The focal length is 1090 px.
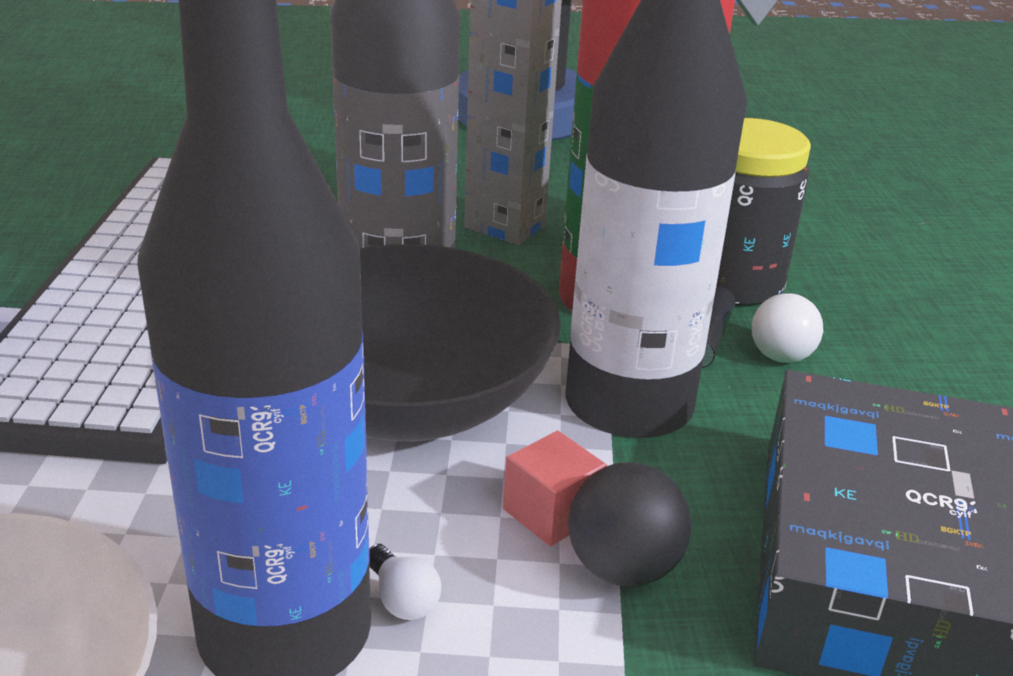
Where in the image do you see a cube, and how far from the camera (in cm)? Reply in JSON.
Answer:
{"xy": [547, 484], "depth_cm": 51.5}

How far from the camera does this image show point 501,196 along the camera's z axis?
0.78 metres

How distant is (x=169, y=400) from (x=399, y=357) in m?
0.28

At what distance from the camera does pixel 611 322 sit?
572 millimetres

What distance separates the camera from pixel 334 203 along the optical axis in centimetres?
37.3

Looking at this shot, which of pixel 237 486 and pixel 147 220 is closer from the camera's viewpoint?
pixel 237 486

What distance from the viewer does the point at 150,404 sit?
0.58 metres

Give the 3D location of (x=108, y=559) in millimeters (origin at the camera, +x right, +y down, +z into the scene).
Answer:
(-169, 94, 462)

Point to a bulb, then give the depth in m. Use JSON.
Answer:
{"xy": [405, 582], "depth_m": 0.471}

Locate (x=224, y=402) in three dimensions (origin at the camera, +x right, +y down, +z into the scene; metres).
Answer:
(-0.096, 0.022, 0.369)

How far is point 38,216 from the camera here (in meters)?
0.80

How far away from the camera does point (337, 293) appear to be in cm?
36.7

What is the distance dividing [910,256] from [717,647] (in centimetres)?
43.6

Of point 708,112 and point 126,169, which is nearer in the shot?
point 708,112

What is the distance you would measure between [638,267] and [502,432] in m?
0.12

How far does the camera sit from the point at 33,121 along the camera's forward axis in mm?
953

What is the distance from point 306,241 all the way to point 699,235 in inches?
9.81

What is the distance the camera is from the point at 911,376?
673 mm

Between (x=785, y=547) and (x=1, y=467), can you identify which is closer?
(x=785, y=547)
